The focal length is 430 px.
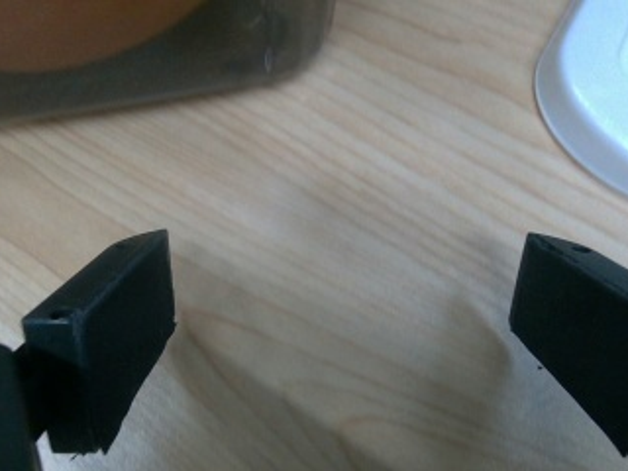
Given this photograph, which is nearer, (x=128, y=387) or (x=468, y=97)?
(x=128, y=387)

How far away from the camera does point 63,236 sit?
0.114 metres

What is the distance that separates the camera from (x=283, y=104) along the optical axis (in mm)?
136

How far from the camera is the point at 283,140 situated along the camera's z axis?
13.0 cm

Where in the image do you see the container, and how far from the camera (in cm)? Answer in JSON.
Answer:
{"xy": [110, 59], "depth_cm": 12.2}

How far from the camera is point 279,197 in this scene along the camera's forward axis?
0.121 metres

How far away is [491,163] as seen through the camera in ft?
0.420

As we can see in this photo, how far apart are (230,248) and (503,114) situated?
0.312 ft

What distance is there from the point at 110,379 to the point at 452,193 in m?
0.098

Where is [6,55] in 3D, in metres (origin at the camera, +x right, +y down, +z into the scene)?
(-0.082, -0.048, 0.110)

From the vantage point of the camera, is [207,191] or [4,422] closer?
[4,422]

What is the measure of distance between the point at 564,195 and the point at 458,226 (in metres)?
0.034

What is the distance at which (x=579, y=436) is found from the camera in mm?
96

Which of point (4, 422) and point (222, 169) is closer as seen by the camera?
point (4, 422)

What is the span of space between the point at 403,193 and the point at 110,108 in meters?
0.095

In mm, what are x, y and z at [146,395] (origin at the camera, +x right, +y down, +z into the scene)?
(-39, 37, 97)

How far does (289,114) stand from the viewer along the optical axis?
0.134 meters

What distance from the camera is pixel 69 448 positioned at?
6.1cm
